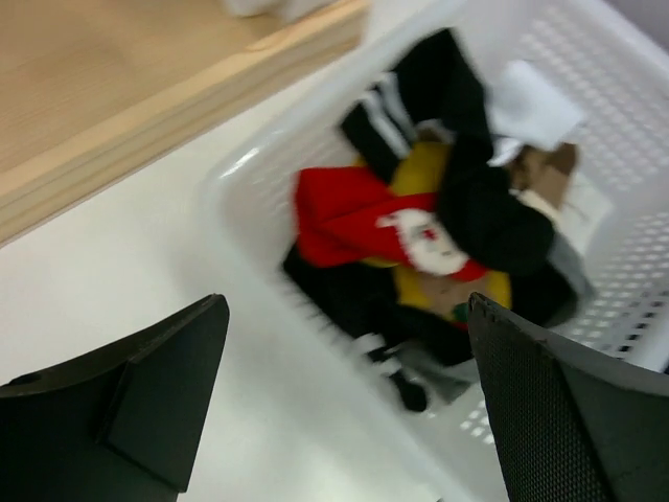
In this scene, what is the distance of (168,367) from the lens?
0.103 meters

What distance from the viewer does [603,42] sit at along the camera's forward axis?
1.056 feet

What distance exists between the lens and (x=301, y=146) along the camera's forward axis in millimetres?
272

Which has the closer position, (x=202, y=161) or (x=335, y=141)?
(x=335, y=141)

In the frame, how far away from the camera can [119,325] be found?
0.996 feet

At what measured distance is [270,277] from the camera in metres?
0.230

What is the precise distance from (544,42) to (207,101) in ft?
0.950

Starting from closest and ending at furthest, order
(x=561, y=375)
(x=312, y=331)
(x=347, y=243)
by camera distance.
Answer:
(x=561, y=375) → (x=312, y=331) → (x=347, y=243)

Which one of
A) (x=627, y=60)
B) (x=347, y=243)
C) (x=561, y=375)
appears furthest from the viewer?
(x=627, y=60)

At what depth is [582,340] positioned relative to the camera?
289mm

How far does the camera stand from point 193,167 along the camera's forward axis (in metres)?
0.347

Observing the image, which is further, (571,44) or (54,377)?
(571,44)

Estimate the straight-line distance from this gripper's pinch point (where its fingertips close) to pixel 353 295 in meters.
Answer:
0.142

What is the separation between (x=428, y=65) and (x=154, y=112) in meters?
0.204

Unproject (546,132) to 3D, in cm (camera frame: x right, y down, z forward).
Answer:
(16.4, -9.5, 32.2)

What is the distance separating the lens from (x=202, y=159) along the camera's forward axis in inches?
13.79

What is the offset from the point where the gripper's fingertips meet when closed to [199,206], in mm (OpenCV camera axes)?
(-81, -45, 83)

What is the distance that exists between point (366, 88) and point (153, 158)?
7.35 inches

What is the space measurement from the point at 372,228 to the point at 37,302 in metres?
0.254

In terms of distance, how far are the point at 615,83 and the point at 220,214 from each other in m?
0.333

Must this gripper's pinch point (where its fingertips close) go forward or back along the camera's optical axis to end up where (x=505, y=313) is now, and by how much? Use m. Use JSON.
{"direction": "back", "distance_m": 0.029}

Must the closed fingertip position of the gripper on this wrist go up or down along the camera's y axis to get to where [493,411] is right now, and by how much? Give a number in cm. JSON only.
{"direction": "down", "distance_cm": 2.9}

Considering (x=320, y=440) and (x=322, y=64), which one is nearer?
(x=320, y=440)

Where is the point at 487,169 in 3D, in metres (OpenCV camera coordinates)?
(0.114, -0.063, 0.314)

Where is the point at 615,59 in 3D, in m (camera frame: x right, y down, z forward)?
(0.221, -0.154, 0.324)

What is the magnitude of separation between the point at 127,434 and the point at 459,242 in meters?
0.237

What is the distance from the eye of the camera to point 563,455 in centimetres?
8.2
